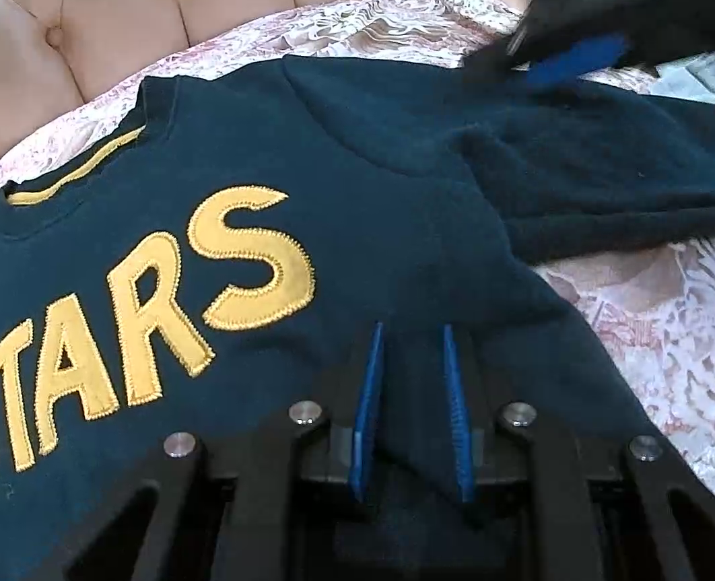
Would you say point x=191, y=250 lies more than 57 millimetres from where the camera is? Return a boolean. true
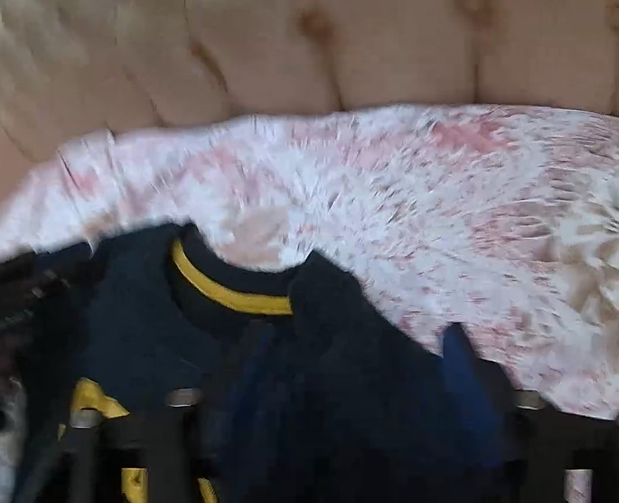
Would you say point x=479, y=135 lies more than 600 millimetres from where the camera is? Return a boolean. false
